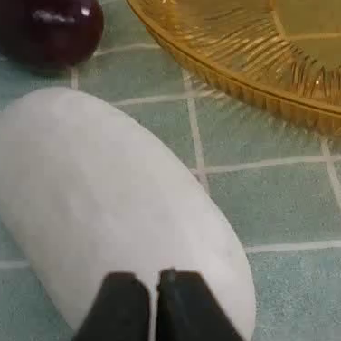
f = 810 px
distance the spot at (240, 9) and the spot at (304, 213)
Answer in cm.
Roughly 12.9 centimetres

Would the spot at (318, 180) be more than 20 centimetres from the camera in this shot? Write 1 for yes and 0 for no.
1

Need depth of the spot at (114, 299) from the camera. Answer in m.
Roughly 0.105 metres

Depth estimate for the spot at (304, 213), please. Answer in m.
Roughly 0.291 metres

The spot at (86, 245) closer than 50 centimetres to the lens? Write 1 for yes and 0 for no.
1

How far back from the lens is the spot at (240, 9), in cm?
Roughly 38.2 centimetres

